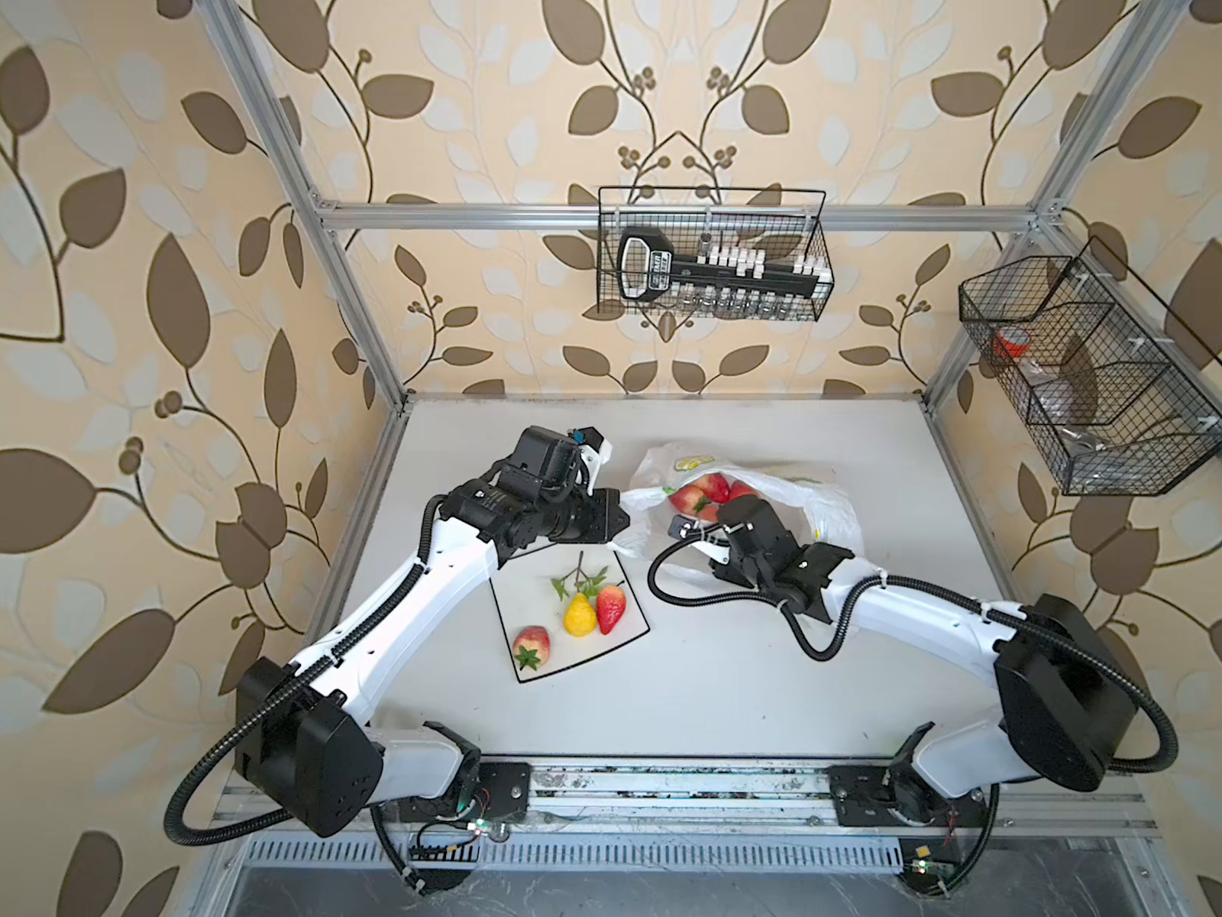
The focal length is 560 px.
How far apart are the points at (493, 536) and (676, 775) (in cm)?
47.9
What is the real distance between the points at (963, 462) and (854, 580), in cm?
75.7
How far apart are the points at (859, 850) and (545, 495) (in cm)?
60.6
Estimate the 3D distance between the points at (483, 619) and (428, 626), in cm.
43.8
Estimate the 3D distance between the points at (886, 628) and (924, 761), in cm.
20.9
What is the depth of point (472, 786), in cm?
67.5
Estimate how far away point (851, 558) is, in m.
0.61
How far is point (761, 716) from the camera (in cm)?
82.1
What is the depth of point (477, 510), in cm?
54.8
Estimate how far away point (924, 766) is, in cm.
62.8
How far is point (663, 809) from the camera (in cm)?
74.5
